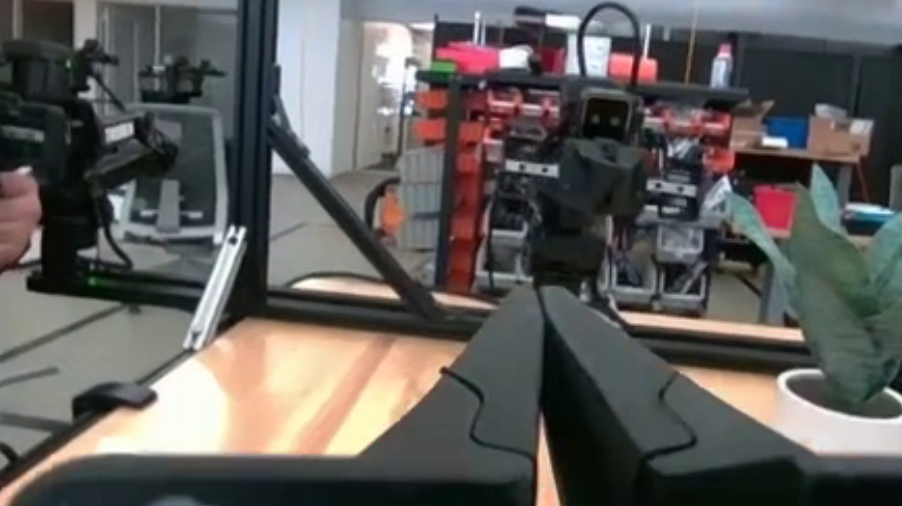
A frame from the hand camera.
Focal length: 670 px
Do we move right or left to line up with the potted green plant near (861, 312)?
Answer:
Right.
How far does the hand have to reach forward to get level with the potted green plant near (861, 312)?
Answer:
30.7cm.
